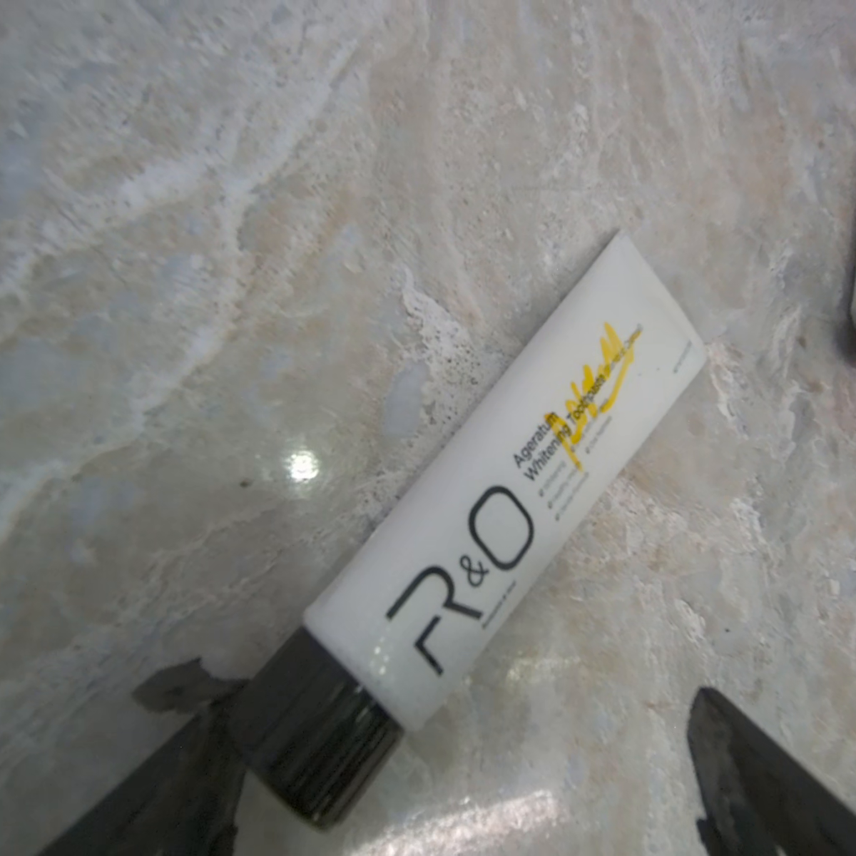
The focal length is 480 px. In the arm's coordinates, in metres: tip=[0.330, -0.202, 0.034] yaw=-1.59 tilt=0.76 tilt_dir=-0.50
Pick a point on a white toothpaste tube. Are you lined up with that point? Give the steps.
White toothpaste tube: at (394, 634)
Spot straight below the gripper: (445, 677)
Offset right in the picture ≈ -0.013 m
Offset up in the picture ≈ 0.010 m
Picture right, in the arm's axes = (cos(yaw), sin(yaw)) = (cos(-1.59), sin(-1.59)) = (-0.019, -1.000)
Picture up, in the arm's axes = (-sin(yaw), cos(yaw)) = (1.000, -0.019)
Move = offset right × picture right + offset up × picture up = -0.013 × (-0.019, -1.000) + 0.010 × (1.000, -0.019) = (0.010, 0.013) m
Target = tip + move = (0.330, -0.202) + (0.010, 0.013) = (0.340, -0.189) m
Length of the move = √(0.010² + 0.013²) = 0.016 m
Lined up (within 0.02 m)? 0.016 < 0.02, so yes
